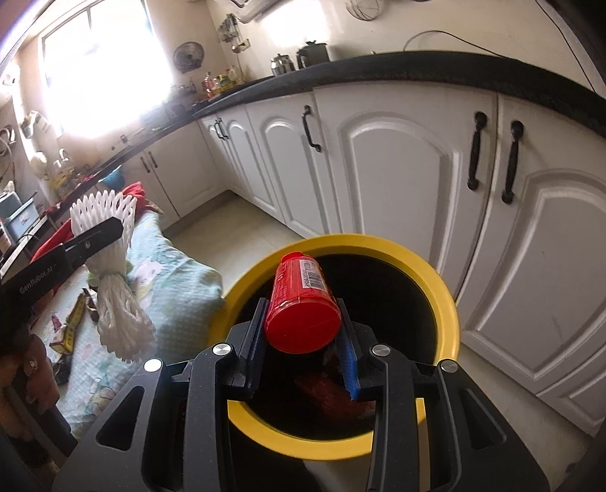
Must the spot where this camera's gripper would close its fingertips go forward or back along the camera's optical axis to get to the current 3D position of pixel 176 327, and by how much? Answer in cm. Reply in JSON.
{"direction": "forward", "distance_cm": 7.9}

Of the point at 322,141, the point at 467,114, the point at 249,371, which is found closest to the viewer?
the point at 249,371

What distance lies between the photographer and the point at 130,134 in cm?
137.0

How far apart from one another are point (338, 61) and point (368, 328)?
0.429 meters

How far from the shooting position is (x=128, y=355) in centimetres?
8.8

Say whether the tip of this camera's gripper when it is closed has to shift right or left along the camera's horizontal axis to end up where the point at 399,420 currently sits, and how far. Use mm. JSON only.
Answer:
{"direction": "right", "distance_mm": 25}

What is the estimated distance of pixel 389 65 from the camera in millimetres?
255

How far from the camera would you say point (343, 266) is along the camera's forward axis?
32.0 centimetres

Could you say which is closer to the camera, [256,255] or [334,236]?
[334,236]

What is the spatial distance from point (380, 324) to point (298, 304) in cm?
29.6

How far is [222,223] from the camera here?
1.455 meters

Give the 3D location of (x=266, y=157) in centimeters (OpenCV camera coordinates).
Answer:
(-13.1, -34.5, 82.8)

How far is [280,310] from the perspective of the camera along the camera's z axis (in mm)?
91

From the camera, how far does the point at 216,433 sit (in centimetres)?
4.1

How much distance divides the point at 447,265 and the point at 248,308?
1.313ft

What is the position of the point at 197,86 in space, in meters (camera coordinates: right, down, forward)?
(-0.879, -1.377, 1.482)

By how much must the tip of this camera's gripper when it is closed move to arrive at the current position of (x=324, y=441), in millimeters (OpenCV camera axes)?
(18, 124, 14)

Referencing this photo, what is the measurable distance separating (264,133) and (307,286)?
0.766m

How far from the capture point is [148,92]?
4.278ft

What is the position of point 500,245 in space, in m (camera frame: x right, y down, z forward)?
(0.334, -0.005, 0.282)

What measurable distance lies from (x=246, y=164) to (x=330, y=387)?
3.340ft

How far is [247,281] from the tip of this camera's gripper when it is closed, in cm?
18.2

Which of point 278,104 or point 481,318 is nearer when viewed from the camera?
point 481,318

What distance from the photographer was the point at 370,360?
73 mm

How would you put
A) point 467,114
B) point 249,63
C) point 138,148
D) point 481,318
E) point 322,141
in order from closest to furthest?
point 467,114
point 481,318
point 322,141
point 138,148
point 249,63

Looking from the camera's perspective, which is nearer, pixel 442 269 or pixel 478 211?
pixel 478 211

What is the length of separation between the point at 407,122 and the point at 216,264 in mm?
1112
